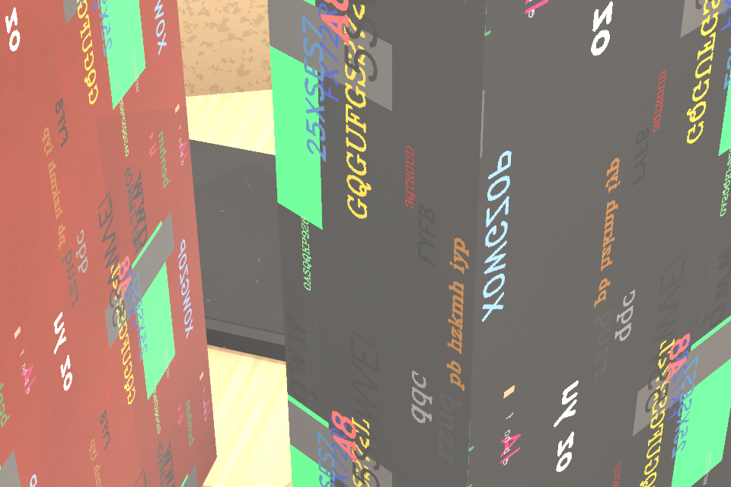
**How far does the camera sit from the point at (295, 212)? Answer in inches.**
9.3 inches

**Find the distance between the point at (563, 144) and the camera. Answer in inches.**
8.4 inches

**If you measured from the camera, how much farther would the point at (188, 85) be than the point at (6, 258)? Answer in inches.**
9.2 inches

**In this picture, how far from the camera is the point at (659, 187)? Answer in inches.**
9.4 inches

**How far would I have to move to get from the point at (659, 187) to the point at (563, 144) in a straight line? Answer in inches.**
1.1 inches

